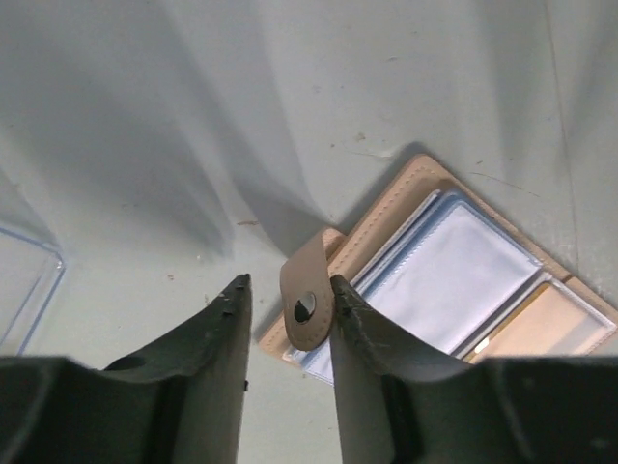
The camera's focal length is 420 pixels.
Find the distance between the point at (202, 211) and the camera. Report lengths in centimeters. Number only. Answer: 14.4
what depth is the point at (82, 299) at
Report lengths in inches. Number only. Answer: 5.9
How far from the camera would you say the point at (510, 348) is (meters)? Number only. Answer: 0.204
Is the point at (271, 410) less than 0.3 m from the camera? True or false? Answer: True
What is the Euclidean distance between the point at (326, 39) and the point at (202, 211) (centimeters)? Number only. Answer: 6.9
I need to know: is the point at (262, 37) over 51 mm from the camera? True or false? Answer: True
